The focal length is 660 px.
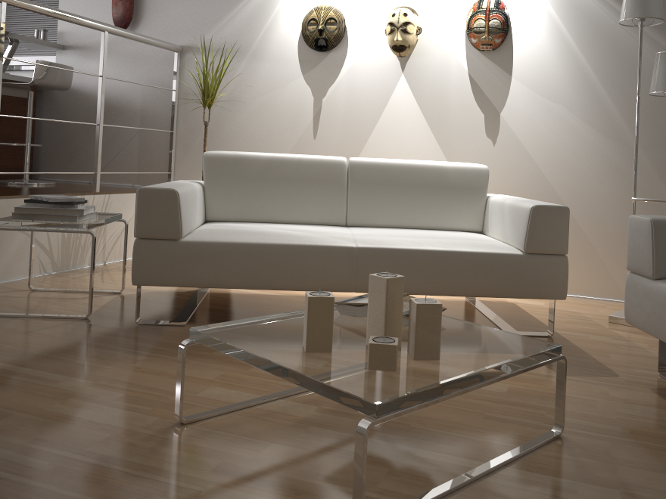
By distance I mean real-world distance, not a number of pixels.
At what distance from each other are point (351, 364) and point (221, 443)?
42cm

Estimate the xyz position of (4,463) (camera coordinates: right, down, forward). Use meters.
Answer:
(-0.74, 0.48, 1.61)

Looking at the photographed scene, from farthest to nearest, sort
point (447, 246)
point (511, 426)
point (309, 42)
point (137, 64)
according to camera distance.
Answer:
1. point (137, 64)
2. point (309, 42)
3. point (447, 246)
4. point (511, 426)

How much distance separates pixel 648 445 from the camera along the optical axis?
6.07 feet

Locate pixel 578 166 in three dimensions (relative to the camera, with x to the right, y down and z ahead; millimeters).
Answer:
(1417, -474, 3765)

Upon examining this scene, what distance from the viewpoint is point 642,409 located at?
2.12m

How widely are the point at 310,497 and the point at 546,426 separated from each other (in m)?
0.78

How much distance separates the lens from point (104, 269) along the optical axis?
4.06m

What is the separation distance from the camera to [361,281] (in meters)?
2.72

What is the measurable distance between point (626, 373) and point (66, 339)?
2064 mm

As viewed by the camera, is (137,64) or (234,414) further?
(137,64)

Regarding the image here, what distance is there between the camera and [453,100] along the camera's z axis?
3990 millimetres

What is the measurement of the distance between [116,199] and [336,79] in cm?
161

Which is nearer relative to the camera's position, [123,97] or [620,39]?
[620,39]

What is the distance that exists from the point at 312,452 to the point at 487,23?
2.92 meters

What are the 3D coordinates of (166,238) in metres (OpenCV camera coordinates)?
(-0.66, -0.05, 2.66)

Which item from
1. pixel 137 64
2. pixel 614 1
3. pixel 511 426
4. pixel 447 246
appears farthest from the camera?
pixel 137 64

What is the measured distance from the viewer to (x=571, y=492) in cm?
158

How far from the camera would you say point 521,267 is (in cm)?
274

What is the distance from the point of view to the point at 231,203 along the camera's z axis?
326cm

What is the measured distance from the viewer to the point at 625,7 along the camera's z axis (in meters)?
3.05

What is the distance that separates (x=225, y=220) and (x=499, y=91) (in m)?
1.83
